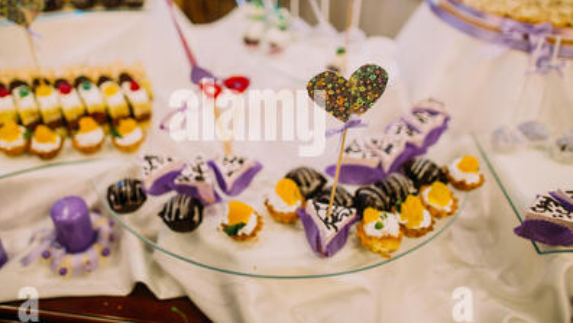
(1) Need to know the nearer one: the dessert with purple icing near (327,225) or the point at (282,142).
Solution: The dessert with purple icing near (327,225), I think.
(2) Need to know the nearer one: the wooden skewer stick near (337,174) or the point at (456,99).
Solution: The wooden skewer stick near (337,174), I think.
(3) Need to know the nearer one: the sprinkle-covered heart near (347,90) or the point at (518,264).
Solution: The sprinkle-covered heart near (347,90), I think.
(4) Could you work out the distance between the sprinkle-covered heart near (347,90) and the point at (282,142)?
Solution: They're about 22.0 centimeters apart.
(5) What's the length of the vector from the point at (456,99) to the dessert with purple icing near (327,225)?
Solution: About 35.0 centimeters, straight-line.
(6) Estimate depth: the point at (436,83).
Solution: I'd estimate 79.1 centimeters.
